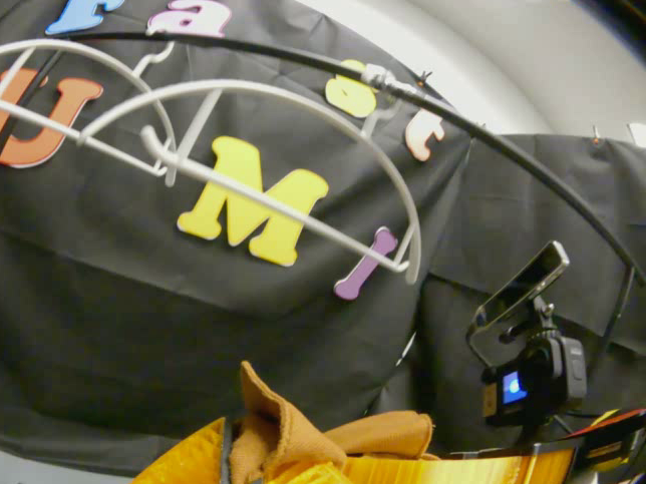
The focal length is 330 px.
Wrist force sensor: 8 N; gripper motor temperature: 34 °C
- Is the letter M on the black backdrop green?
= No, the M is yellow.
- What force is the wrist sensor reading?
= The wrist force sensor reads 8 N.
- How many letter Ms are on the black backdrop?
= One
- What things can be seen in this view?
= Colorful letters, black sheeting, white rods, a dark curved rail, a camera, brown and orange fabric
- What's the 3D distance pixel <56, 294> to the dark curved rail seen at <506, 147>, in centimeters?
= 83.6
